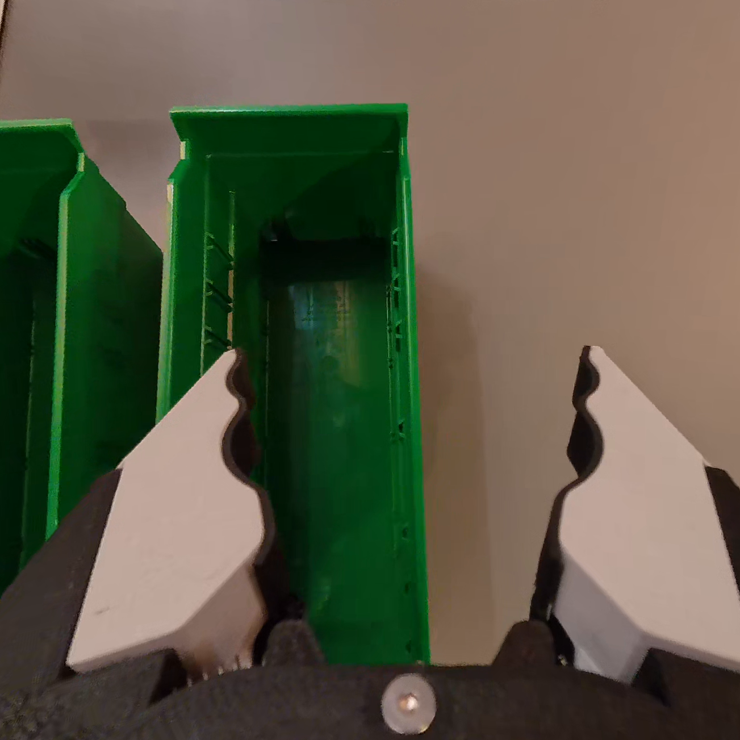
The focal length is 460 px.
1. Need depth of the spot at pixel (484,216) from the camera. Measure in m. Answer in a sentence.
The spot at pixel (484,216) is at a depth of 0.307 metres.
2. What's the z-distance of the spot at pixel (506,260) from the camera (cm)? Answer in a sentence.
In camera coordinates, the spot at pixel (506,260) has a depth of 30.0 centimetres.
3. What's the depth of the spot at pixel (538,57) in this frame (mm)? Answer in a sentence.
In camera coordinates, the spot at pixel (538,57) has a depth of 326 millimetres.
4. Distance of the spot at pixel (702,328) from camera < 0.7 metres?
Yes
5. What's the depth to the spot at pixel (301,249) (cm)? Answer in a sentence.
The estimated depth of the spot at pixel (301,249) from the camera is 31.2 centimetres.
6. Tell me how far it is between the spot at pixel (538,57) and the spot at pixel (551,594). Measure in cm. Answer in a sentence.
Between the spot at pixel (538,57) and the spot at pixel (551,594), the distance is 37.6 centimetres.
